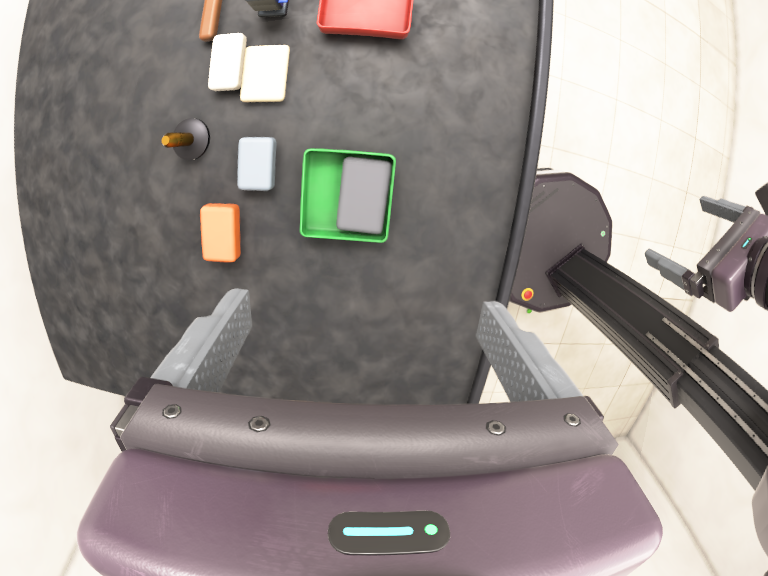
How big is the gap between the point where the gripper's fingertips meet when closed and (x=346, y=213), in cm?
36.2

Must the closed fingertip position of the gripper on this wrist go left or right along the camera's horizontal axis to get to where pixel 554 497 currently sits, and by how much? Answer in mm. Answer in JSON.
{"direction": "right", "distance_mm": 39}

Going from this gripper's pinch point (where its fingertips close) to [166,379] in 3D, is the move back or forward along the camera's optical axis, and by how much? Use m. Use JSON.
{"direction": "back", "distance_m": 0.074}

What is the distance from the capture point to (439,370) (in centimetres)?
65.7

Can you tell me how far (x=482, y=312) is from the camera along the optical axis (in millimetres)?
162

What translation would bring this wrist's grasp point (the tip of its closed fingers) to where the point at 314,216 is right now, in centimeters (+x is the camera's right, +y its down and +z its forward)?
(-9.9, -12.3, 36.4)

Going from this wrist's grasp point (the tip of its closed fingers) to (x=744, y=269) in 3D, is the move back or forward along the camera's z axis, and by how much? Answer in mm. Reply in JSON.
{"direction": "forward", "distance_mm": 41}

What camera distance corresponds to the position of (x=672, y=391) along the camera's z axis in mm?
560

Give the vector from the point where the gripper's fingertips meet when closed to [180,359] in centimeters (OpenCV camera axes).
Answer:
(-5.8, 1.1, -6.4)

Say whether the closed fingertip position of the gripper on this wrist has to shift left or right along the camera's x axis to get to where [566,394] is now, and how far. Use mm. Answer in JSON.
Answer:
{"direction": "right", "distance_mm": 67}

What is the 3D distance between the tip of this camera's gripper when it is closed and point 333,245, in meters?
0.402

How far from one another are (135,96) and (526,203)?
2.222ft

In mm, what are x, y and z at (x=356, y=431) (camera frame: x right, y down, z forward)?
(-6, 29, 67)

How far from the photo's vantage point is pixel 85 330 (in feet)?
1.939

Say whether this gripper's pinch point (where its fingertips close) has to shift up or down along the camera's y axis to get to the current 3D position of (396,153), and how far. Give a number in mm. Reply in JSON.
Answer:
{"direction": "up", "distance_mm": 213}

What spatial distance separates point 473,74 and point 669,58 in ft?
5.166

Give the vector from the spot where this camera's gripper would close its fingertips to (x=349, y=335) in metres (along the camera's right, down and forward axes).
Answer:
(-0.053, 0.072, 0.454)

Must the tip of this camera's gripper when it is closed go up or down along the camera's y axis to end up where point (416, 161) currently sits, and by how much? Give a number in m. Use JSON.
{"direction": "up", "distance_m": 0.203}

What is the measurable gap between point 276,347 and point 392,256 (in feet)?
0.894

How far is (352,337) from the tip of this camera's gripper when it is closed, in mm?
464
